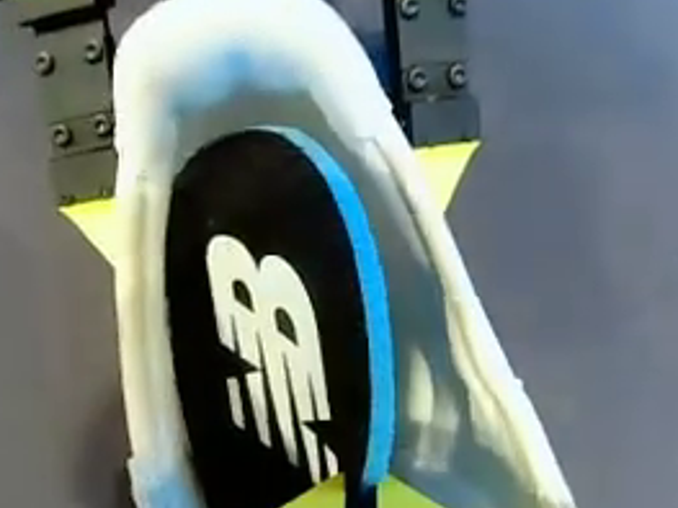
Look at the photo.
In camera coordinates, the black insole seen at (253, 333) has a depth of 11.4 centimetres.
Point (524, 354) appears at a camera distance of 19.2 centimetres.
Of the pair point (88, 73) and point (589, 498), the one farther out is point (589, 498).
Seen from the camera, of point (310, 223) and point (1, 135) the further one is point (1, 135).
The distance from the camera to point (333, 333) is 11.1 centimetres.
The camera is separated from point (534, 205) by 20.4 centimetres.
